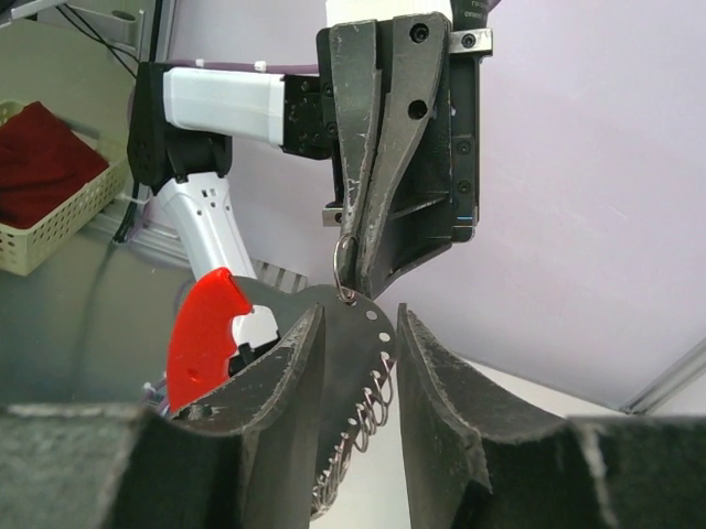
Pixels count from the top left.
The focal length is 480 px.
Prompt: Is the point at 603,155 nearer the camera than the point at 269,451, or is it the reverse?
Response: the point at 269,451

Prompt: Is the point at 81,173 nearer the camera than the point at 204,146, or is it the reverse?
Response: the point at 204,146

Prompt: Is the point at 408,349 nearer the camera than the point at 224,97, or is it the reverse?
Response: the point at 408,349

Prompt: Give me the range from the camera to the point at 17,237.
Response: 58.0 cm

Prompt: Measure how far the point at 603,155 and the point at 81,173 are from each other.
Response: 79.1 cm

